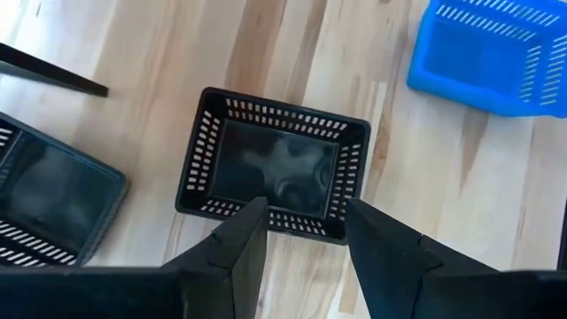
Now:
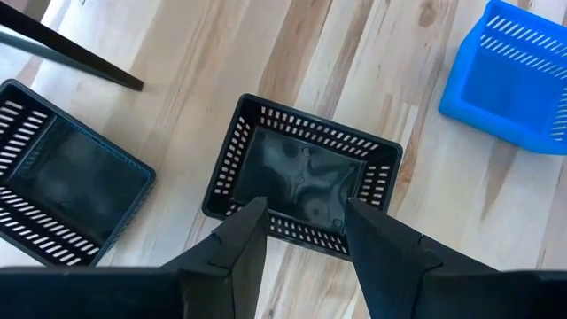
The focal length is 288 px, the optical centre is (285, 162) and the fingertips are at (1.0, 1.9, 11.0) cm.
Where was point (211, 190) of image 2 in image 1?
[183, 186]
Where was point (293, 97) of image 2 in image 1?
[260, 86]
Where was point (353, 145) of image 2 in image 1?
[323, 128]
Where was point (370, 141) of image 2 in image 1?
[339, 121]
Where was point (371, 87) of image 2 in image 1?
[338, 69]
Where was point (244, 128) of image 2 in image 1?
[212, 123]
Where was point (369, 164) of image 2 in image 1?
[342, 145]
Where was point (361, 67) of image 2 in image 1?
[325, 51]
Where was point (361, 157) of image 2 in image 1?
[334, 139]
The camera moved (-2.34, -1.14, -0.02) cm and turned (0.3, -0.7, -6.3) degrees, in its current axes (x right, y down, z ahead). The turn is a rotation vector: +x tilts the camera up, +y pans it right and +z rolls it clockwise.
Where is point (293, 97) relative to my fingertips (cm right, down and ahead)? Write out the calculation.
In image 1: (260, 86)
Lens distortion: small
With the camera's turn undone = (260, 86) rotated by (-0.3, 0.7, 6.3) degrees = (272, 86)
Shift in x = 272 - 293 = -21 px
Pixels from centre = 272 - 285 = -13 px
Depth = (focal length × move right - pixels from centre × move ahead) / shift = (288 × (-2.34) - (-13) × (-0.02)) / (-21) = (-673.92 - 0.26) / (-21) = -674.18 / (-21) = 32.1 cm
Right of the camera = (x - centre x) × depth / focal length = (293 - 285) × 32.1 / 288 = 0.9 cm
Down from the camera = (y - centre y) × depth / focal length = (97 - 162) × 32.1 / 288 = -7.2 cm
Offset = (right, down, depth) - fingertips = (0.9, -7.2, 32.1) - (1.0, 1.9, 11.0) = (-0.1, -9.1, 21.1) cm
Between the fingers? no
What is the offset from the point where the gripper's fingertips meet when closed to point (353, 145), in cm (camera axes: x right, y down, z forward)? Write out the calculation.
In image 1: (323, 128)
Lens distortion: small
With the camera's turn undone = (323, 128) rotated by (-0.3, 0.7, 6.3) degrees = (330, 134)
Shift in x = 330 - 353 = -23 px
Pixels from centre = 330 - 285 = 45 px
Depth = (focal length × move right - pixels from centre × move ahead) / shift = (288 × (-2.34) - 45 × (-0.02)) / (-23) = (-673.92 - (-0.9)) / (-23) = -673.02 / (-23) = 29.3 cm
Right of the camera = (x - centre x) × depth / focal length = (353 - 285) × 29.3 / 288 = 6.9 cm
Down from the camera = (y - centre y) × depth / focal length = (145 - 162) × 29.3 / 288 = -1.7 cm
Offset = (right, down, depth) - fingertips = (6.9, -1.7, 29.3) - (1.0, 1.9, 11.0) = (5.9, -3.6, 18.3) cm
Between the fingers? no
